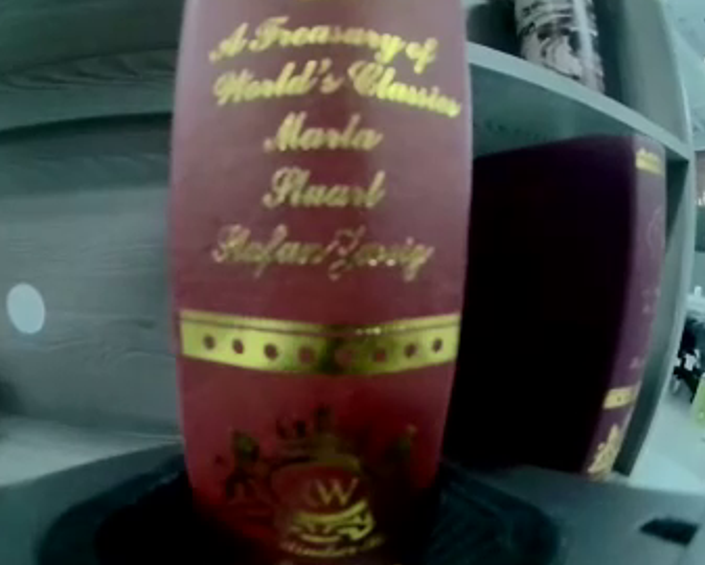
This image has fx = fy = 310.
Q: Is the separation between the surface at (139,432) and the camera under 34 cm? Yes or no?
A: Yes
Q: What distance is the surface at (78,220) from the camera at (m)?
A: 0.207 m
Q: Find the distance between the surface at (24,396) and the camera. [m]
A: 0.206 m
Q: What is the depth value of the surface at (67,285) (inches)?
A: 8.3 in
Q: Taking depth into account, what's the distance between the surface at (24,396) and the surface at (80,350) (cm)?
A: 9.9 cm
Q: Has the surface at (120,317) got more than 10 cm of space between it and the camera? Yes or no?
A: Yes
